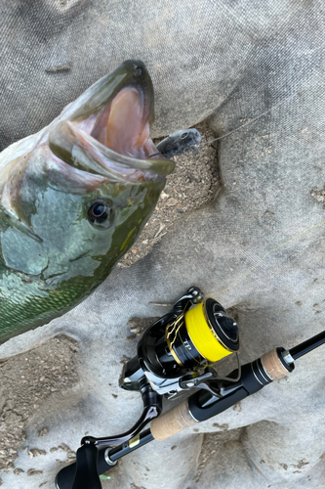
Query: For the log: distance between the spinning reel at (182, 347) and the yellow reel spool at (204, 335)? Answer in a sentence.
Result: The direct distance between the spinning reel at (182, 347) and the yellow reel spool at (204, 335) works out to 0.9in.
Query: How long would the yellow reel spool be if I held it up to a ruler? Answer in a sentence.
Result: Along its longest axis, the yellow reel spool measures 1.8in.
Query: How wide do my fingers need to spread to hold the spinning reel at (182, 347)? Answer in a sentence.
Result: The span of the spinning reel at (182, 347) from edge to edge is 2.9in.
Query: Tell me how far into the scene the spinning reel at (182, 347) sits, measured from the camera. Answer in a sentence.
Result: The estimated depth of the spinning reel at (182, 347) from the camera is 14.7in.
